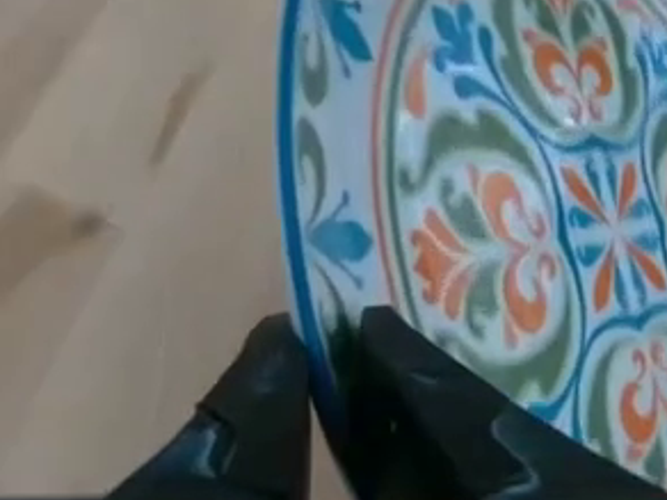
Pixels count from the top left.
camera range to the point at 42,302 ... 19.3 cm
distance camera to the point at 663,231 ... 16.8 cm
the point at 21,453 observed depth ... 17.5 cm
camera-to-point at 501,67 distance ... 14.7 cm
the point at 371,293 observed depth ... 10.8 cm
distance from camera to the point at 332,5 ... 11.8 cm
